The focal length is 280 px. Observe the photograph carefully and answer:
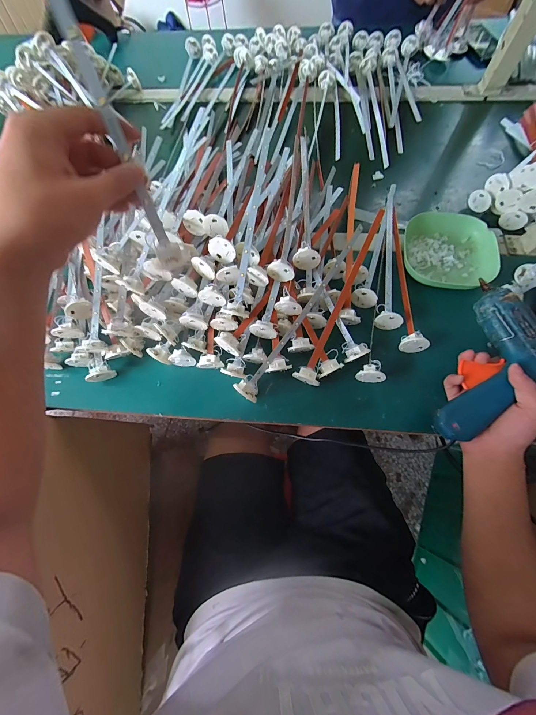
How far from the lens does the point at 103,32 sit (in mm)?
802

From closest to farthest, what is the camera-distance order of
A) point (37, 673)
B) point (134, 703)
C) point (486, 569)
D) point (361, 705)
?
point (37, 673) < point (361, 705) < point (486, 569) < point (134, 703)

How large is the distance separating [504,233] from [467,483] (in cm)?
44.4

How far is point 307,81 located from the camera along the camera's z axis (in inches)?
25.50

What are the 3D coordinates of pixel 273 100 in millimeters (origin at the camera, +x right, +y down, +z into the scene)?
(12, -599, 647)

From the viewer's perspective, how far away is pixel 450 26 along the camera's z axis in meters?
0.673

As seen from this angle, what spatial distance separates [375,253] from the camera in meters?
0.479

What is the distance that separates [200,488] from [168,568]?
342 millimetres

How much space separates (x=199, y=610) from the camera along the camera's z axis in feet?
1.369

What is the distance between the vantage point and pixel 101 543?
1.448 feet

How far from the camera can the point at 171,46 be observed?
76.6cm

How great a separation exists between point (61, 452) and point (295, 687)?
15.65 inches

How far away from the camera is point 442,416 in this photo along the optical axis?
0.338 meters

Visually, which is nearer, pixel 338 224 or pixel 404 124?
pixel 338 224

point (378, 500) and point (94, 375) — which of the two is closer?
point (94, 375)

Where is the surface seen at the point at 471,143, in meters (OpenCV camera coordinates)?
(0.475, -0.498, 0.649)

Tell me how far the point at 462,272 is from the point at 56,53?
3.192ft

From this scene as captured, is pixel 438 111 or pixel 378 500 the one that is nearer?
pixel 378 500

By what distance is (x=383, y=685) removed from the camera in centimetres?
22.8

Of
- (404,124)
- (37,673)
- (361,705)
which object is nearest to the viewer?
(37,673)

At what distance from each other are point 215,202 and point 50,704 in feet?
1.817

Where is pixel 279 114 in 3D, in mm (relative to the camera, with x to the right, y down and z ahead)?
(27, -543, 622)

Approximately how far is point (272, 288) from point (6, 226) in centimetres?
29.5
